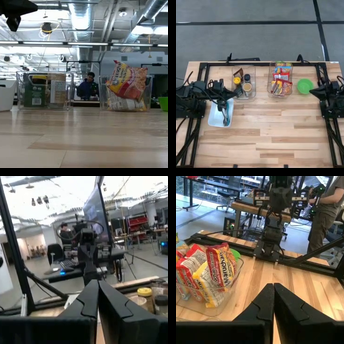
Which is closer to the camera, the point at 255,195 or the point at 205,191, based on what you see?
the point at 255,195

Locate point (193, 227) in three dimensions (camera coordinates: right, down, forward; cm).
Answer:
(-135.4, -66.5, 310.9)

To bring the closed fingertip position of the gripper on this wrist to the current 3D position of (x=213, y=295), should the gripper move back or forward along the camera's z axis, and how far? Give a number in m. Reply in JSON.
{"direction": "forward", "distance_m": 0.284}

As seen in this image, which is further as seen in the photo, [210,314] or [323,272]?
[323,272]

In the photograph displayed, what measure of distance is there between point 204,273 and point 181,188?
5.040 metres

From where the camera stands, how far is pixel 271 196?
488mm

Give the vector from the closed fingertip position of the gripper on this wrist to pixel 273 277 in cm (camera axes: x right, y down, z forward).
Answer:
(4.5, 5.3, 50.4)

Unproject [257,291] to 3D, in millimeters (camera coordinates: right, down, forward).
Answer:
(-9, 108, 519)

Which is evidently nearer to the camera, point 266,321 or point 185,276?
point 266,321

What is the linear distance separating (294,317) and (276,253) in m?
0.678

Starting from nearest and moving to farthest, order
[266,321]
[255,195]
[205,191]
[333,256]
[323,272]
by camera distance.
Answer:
[266,321], [255,195], [323,272], [333,256], [205,191]

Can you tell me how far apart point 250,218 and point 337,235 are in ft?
5.681

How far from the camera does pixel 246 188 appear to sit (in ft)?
13.432

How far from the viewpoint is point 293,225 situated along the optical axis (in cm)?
458.3

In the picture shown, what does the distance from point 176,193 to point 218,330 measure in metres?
5.503

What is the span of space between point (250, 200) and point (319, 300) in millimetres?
1833

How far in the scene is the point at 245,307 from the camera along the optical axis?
446mm

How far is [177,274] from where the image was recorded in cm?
39.8

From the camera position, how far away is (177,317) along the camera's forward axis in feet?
1.216

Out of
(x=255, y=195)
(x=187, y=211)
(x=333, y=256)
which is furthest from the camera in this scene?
(x=187, y=211)

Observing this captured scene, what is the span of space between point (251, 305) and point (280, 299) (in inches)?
0.70

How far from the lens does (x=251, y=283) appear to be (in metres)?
0.552

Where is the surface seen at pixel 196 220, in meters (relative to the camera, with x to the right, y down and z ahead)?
(-1.456, -0.908, 3.490)

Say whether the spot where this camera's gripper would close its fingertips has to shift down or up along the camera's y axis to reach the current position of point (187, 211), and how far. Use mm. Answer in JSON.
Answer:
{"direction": "up", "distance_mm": 1269}

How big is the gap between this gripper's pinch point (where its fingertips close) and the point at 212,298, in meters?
0.327

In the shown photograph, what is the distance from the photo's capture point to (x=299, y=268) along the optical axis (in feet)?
2.389

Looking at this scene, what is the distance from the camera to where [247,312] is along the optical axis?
62 mm
